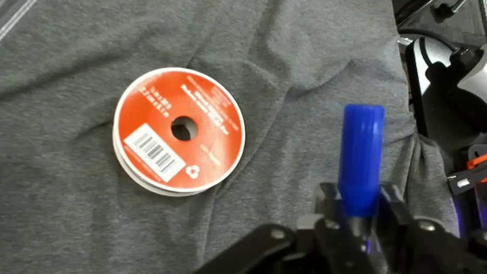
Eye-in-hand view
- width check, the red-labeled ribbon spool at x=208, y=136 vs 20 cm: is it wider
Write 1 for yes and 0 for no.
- 0
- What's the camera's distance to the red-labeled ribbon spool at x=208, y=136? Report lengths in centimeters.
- The depth is 30.6 cm.
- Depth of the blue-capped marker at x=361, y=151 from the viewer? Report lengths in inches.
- Looks like 6.4 in.
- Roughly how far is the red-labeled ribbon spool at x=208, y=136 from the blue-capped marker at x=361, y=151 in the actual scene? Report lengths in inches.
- Looks like 6.9 in.
